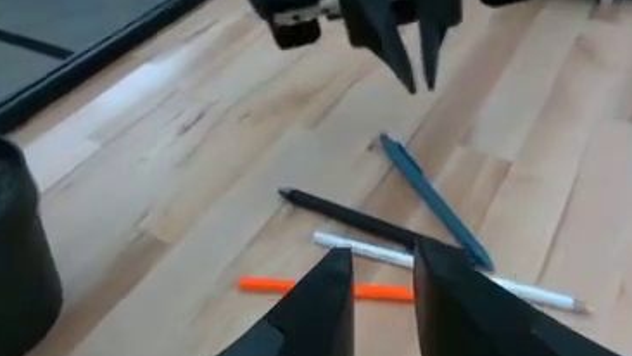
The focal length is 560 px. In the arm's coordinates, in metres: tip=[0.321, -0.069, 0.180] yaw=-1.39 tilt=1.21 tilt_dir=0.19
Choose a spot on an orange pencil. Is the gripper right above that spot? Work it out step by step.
Orange pencil: at (256, 286)
Where the gripper would land: below the image
Offset right in the image ≈ -0.061 m
Offset up in the image ≈ 0.145 m
Image right, in the arm's axes = (cos(yaw), sin(yaw)) = (cos(-1.39), sin(-1.39)) = (0.180, -0.984)
Image up, in the arm's axes = (-sin(yaw), cos(yaw)) = (0.984, 0.180)
Move = offset right * image right + offset up * image up = -0.061 * (0.180, -0.984) + 0.145 * (0.984, 0.180) = (0.132, 0.086) m
Goal = tip + move = (0.321, -0.069) + (0.132, 0.086) = (0.453, 0.017) m
Length of the move = sqrt(0.132^2 + 0.086^2) = 0.158 m
Lined up (within 0.02 m)? 0.158 >= 0.02, so no
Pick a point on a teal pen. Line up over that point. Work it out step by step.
Teal pen: at (404, 165)
Where the gripper would land: below the image
Offset right in the image ≈ 0.040 m
Offset up in the image ≈ 0.246 m
Image right, in the arm's axes = (cos(yaw), sin(yaw)) = (cos(-1.39), sin(-1.39)) = (0.180, -0.984)
Image up, in the arm's axes = (-sin(yaw), cos(yaw)) = (0.984, 0.180)
Move = offset right * image right + offset up * image up = 0.040 * (0.180, -0.984) + 0.246 * (0.984, 0.180) = (0.249, 0.005) m
Goal = tip + move = (0.321, -0.069) + (0.249, 0.005) = (0.570, -0.064) m
Length of the move = sqrt(0.249^2 + 0.005^2) = 0.249 m
Lined up to begin with (within 0.02 m)? 0.249 >= 0.02, so no
